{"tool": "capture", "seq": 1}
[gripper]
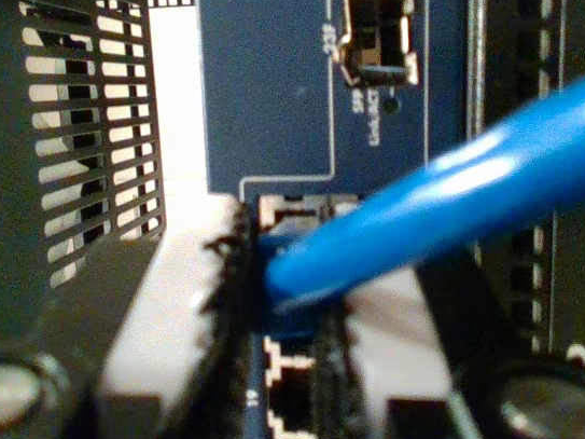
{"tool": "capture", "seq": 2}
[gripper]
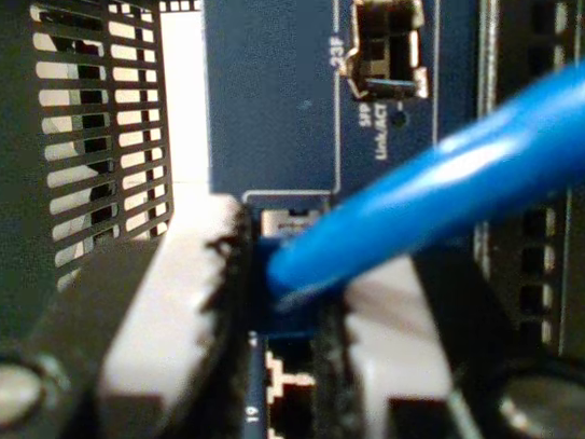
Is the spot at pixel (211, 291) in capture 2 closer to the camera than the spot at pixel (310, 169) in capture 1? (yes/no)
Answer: yes
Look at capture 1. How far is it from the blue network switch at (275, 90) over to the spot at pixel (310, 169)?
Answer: 1.5 cm
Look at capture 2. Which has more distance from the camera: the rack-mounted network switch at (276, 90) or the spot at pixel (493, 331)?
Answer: the rack-mounted network switch at (276, 90)
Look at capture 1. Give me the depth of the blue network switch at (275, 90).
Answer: 11.1 cm
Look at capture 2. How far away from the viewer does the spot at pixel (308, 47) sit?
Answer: 10.6 cm
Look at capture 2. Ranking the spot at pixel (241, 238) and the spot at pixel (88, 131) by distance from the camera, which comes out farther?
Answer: the spot at pixel (88, 131)
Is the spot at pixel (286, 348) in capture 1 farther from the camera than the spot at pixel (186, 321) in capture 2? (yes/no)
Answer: yes
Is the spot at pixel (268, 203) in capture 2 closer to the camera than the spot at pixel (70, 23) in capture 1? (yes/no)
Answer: yes
